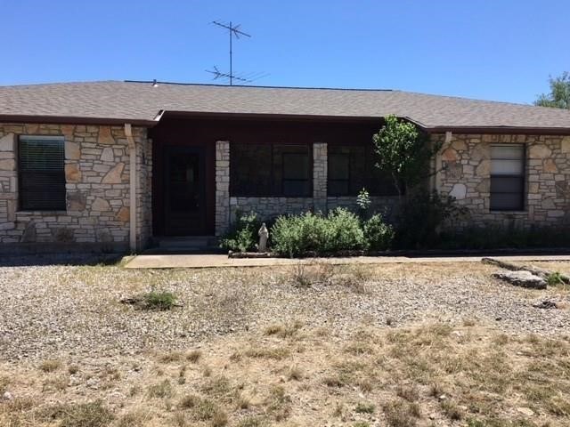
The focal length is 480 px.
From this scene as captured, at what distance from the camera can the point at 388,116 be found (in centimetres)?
1212

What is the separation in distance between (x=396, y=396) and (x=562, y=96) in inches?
1583

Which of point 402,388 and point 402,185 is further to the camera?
point 402,185

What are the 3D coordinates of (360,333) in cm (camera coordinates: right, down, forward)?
(83, 132, 535)

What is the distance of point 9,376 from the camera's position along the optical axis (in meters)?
4.15

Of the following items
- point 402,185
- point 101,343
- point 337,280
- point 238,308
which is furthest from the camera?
point 402,185

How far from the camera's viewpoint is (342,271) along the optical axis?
8.73 meters

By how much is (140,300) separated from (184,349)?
1.94 m

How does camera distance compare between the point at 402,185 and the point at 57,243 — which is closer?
the point at 57,243

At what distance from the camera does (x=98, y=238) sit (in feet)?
36.2

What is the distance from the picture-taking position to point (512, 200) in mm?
12695

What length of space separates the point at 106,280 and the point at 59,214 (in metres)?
3.80

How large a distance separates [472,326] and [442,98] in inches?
488

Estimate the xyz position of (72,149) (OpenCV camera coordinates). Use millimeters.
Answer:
(-4741, -1421, 10797)

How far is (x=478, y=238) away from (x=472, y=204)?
3.68 feet

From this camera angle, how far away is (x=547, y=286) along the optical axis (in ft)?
25.4

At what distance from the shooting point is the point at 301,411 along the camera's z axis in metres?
3.68

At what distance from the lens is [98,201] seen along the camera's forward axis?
11.0m

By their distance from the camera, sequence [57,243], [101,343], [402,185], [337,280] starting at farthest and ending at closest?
[402,185] > [57,243] > [337,280] > [101,343]

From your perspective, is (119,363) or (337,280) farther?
(337,280)

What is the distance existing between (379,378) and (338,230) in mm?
6734

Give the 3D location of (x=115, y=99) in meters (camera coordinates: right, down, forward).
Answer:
(-4.51, -3.04, 12.86)

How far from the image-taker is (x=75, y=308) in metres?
6.26
